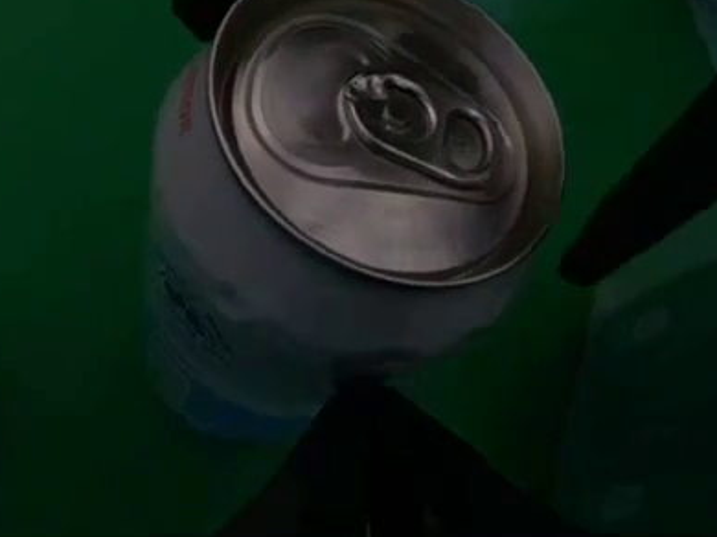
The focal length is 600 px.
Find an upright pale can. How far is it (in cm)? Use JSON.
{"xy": [341, 214], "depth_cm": 8.0}
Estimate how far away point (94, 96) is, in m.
0.206
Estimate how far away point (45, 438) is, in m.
0.168
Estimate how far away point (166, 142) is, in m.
0.089
